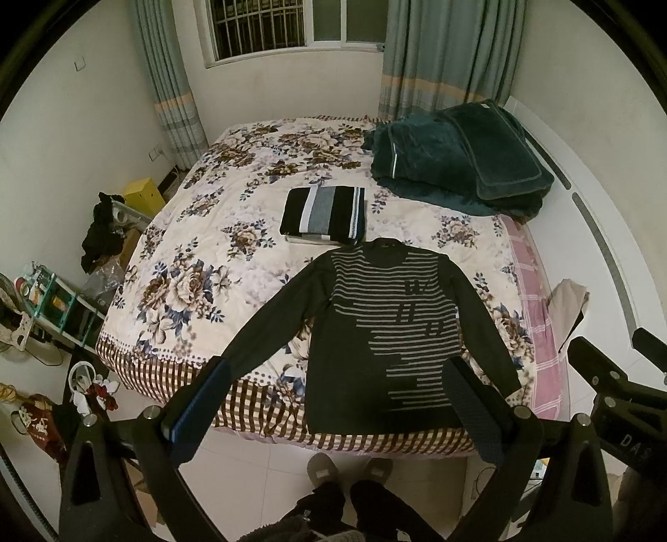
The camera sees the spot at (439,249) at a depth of 87.3 cm.
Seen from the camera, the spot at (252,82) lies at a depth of 138.3 cm.
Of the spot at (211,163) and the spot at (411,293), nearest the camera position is the spot at (411,293).
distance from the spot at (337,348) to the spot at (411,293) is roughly 28.5 cm
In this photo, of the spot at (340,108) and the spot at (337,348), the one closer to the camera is the spot at (337,348).
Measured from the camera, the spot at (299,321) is 72.1 cm away.
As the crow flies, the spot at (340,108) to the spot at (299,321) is 159.4 cm.
